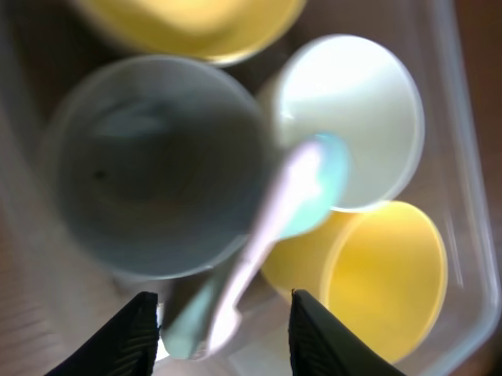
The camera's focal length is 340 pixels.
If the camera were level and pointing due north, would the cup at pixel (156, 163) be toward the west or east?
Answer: West
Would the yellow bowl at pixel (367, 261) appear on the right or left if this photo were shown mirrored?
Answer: Left
